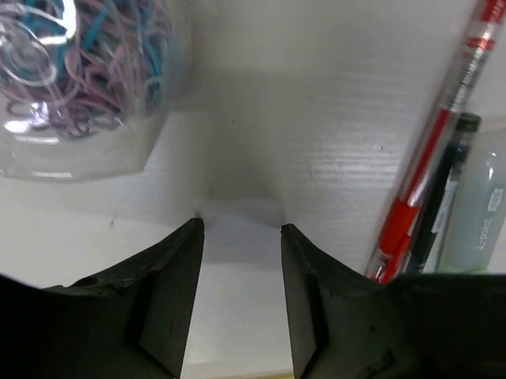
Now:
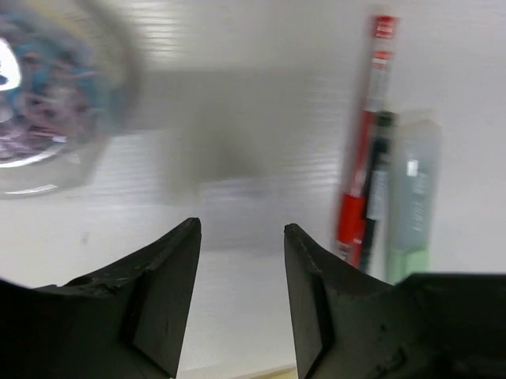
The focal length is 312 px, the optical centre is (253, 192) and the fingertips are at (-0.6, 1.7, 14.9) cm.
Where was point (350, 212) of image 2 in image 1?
[400, 220]
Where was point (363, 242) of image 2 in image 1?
[411, 254]
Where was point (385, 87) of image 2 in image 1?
[473, 83]
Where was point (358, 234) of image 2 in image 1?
[406, 245]
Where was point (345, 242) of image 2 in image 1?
[388, 252]
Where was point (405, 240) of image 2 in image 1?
[461, 258]
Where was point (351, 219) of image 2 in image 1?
[399, 229]
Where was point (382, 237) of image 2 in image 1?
[435, 252]
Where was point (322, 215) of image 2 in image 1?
[368, 221]
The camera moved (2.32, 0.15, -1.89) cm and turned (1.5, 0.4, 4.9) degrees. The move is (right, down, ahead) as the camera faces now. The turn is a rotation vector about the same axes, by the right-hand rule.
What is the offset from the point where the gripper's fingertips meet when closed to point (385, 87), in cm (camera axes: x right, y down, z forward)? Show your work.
Match in image 1: (473, 83)
Lens distortion: small
Without the rotation = (473, 83) rotated by (-1.5, -0.4, -4.9) degrees = (458, 75)
Disparity in x = 458 - 385 = 73 px
Pixels from centre = 458 - 253 = 205 px
Depth = (focal length * move right - pixels from centre * move ahead) / disparity = (312 * 2.32 - 205 * (-1.89)) / 73 = (723.84 - (-387.45)) / 73 = 1111.29 / 73 = 15.2 cm
Right of the camera = (x - centre x) * depth / focal length = (385 - 253) * 15.2 / 312 = 6.4 cm
Down from the camera = (y - centre y) * depth / focal length = (87 - 192) * 15.2 / 312 = -5.1 cm
Offset = (right, down, depth) - fingertips = (6.4, -5.1, 15.2) - (-0.6, 1.7, 14.9) = (7.0, -6.8, 0.3) cm
Would the fingertips close on that exact spot? no
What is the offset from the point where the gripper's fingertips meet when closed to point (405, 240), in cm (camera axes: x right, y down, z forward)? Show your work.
Match in image 1: (461, 258)
Lens distortion: small
Without the rotation = (461, 258) rotated by (-1.5, -0.4, -4.9) degrees = (464, 248)
Disparity in x = 464 - 405 = 59 px
Pixels from centre = 464 - 253 = 211 px
Depth = (focal length * move right - pixels from centre * move ahead) / disparity = (312 * 2.32 - 211 * (-1.89)) / 59 = (723.84 - (-398.79)) / 59 = 1122.63 / 59 = 19.0 cm
Right of the camera: about 9.4 cm
Down from the camera: about 3.0 cm
Offset = (right, down, depth) - fingertips = (9.4, 3.0, 19.0) - (-0.6, 1.7, 14.9) = (10.0, 1.3, 4.1) cm
Would the fingertips close on that exact spot? no
